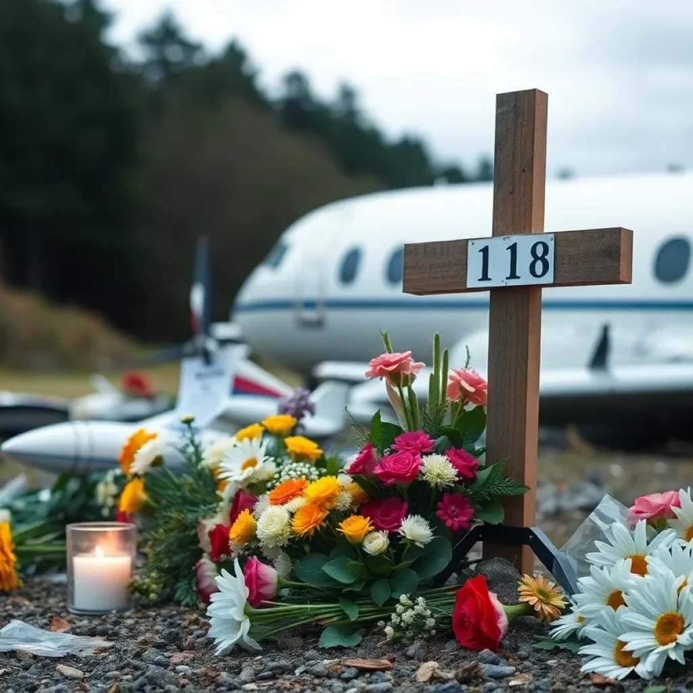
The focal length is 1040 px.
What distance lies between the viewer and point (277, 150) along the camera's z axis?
4519cm

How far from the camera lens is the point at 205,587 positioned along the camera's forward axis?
344 cm

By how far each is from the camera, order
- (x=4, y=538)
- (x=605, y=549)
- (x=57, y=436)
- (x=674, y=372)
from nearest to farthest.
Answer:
(x=605, y=549)
(x=4, y=538)
(x=57, y=436)
(x=674, y=372)

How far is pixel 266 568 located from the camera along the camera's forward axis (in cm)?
292

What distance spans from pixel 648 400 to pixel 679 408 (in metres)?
0.56

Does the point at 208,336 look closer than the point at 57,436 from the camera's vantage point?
No

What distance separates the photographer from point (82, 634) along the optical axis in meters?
3.24

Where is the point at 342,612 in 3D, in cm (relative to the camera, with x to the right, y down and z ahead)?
(-1, 74, 291)

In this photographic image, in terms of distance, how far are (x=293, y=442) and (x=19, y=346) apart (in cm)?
2290

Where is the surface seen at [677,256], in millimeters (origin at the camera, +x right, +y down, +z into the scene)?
(2888, -782, 9109)

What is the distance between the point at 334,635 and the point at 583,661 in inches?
26.0

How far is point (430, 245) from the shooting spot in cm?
340

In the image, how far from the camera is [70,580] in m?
3.63

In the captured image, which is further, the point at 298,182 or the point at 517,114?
the point at 298,182

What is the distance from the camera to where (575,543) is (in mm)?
3059

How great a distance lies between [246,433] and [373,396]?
13.3ft

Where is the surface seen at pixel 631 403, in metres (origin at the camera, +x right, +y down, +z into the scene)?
(2.33, 0.47, 8.57)

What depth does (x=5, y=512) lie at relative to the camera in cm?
437

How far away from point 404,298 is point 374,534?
7922 millimetres

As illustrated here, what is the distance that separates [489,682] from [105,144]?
40921 millimetres

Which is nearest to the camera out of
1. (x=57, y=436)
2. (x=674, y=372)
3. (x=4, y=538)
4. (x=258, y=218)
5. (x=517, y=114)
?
(x=517, y=114)

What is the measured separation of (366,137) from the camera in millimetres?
65312

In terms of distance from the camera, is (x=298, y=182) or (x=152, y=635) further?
(x=298, y=182)
